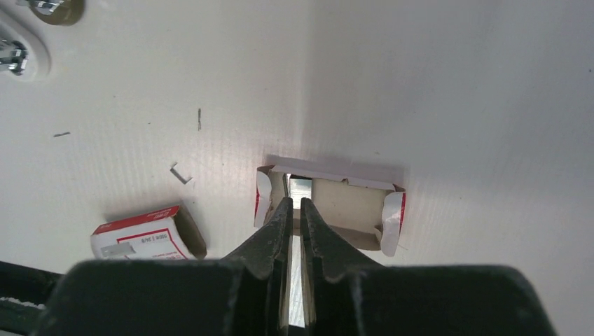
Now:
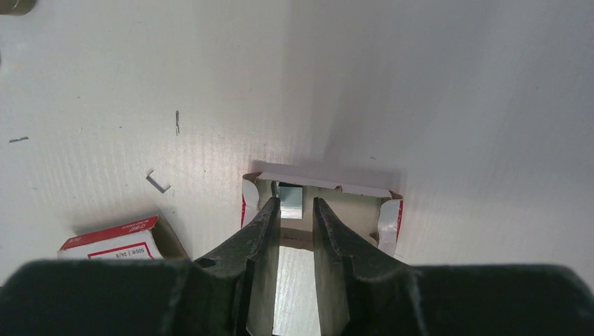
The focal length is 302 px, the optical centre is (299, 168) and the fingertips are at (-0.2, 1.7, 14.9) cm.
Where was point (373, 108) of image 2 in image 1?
[377, 107]
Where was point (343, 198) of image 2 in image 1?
[349, 190]
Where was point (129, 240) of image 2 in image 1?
[153, 226]
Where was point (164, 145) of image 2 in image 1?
[187, 140]
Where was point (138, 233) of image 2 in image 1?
[161, 220]
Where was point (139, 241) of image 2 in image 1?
[162, 228]
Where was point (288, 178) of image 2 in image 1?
[299, 171]
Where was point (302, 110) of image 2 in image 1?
[311, 108]
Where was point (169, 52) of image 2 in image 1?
[194, 56]
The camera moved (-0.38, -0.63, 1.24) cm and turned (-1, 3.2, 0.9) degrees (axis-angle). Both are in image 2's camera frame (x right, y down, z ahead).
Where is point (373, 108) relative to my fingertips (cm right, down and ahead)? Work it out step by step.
In image 1: (377, 107)
Lens distortion: small
With the camera's turn undone = (377, 107) rotated by (1, -3.2, -0.9) degrees = (359, 101)
Shift in x = 359 − 373 = -14 px
Pixels from centre = 359 − 299 = 60 px
Depth = (focal length × move right − pixels from centre × move ahead) ÷ shift = (302 × (-0.38) − 60 × 1.24) ÷ (-14) = (-114.76 − 74.4) ÷ (-14) = -189.16 ÷ (-14) = 13.5 cm
Right of the camera = (x − centre x) × depth ÷ focal length = (373 − 299) × 13.5 ÷ 302 = 3.3 cm
Down from the camera = (y − centre y) × depth ÷ focal length = (108 − 168) × 13.5 ÷ 302 = -2.7 cm
From the fingertips = (right, down, depth) − fingertips = (3.3, -2.7, 13.5) − (-0.2, 1.7, 14.9) = (3.5, -4.4, -1.4) cm
Between the fingers? no
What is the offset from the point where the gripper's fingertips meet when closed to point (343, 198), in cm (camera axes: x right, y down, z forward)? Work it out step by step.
In image 1: (349, 190)
Lens distortion: small
With the camera's turn undone = (349, 190) rotated by (1, -3.2, -0.9) degrees = (332, 184)
Shift in y = 184 − 198 = -14 px
Pixels from centre = 184 − 168 = 16 px
Depth = (focal length × move down − pixels from centre × move ahead) ÷ shift = (302 × (-0.63) − 16 × 1.24) ÷ (-14) = (-190.26 − 19.84) ÷ (-14) = -210.1 ÷ (-14) = 15.0 cm
Right of the camera = (x − centre x) × depth ÷ focal length = (343 − 299) × 15.0 ÷ 302 = 2.2 cm
Down from the camera = (y − centre y) × depth ÷ focal length = (198 − 168) × 15.0 ÷ 302 = 1.5 cm
From the fingertips = (right, down, depth) − fingertips = (2.2, 1.5, 15.0) − (-0.2, 1.7, 14.9) = (2.4, -0.2, 0.1) cm
Between the fingers? maybe
